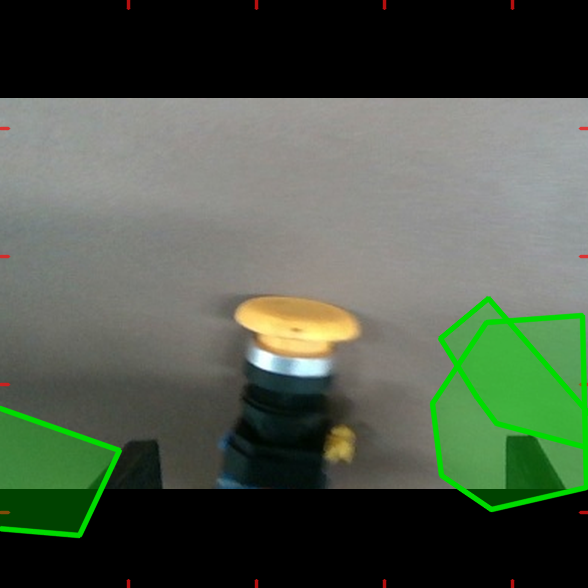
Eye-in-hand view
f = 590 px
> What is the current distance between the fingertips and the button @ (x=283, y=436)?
3.6 centimeters
